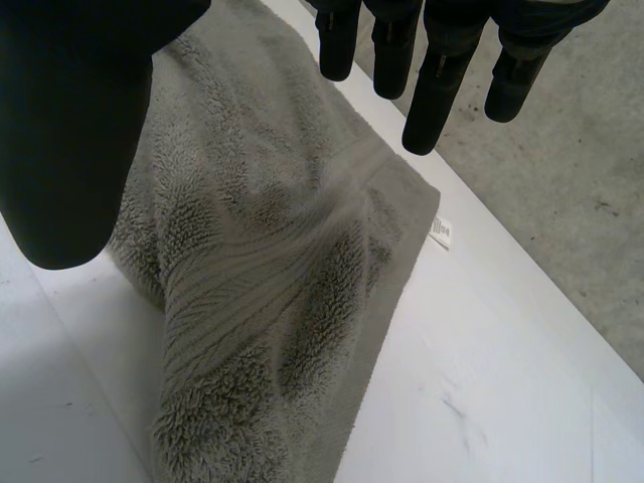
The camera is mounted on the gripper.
Distance of pixel (x=553, y=371) from the lens? Round it.
Answer: Around 35 centimetres
Which of these is closer to the viewer: pixel (x=641, y=199) or pixel (x=509, y=466)?
Answer: Pixel (x=509, y=466)
What is the distance between the camera and pixel (x=459, y=262)? Round it.
Answer: Around 37 centimetres
